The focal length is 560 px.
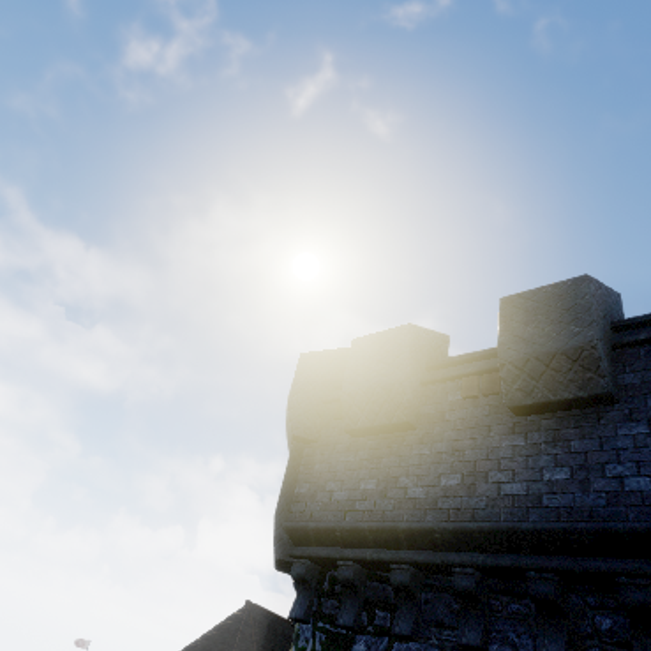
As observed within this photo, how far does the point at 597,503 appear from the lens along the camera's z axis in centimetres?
741

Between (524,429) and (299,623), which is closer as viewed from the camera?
(524,429)

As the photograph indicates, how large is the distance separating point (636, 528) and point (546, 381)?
1.96 m

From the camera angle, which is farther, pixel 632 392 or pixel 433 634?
pixel 433 634

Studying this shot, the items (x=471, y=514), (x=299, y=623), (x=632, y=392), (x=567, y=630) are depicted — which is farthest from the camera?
(x=299, y=623)

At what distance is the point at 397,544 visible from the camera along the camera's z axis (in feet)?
29.3

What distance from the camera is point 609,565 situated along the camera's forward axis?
7060 mm

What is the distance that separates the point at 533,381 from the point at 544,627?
288 centimetres

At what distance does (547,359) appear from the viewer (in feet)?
27.1

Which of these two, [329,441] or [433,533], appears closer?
[433,533]

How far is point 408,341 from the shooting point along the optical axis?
10.2m

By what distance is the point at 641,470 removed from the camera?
7285 millimetres

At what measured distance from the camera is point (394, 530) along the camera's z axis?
8.95 metres

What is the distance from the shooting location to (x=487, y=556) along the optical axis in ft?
26.2

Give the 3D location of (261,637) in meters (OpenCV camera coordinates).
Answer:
(-5.63, 24.98, 49.61)

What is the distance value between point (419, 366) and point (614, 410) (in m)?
3.15

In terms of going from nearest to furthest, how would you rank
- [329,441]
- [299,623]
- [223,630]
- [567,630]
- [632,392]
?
[567,630]
[632,392]
[299,623]
[329,441]
[223,630]

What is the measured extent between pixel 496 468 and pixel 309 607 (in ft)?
12.7

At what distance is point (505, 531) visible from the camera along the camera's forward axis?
789 cm

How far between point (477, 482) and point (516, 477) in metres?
0.56

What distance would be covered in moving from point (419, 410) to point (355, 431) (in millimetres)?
1189

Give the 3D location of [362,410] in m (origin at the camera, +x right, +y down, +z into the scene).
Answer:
(0.56, 1.39, 10.19)

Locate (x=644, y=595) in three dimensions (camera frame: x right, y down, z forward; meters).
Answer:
(3.26, 2.74, 6.78)
